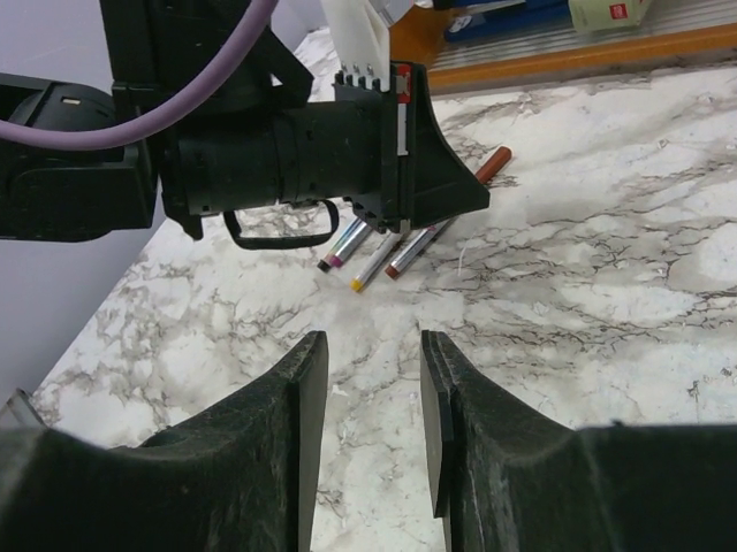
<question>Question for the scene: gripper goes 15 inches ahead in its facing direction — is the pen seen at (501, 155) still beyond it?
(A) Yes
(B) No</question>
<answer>B</answer>
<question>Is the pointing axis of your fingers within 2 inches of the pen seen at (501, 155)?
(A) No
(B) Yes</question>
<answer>A</answer>
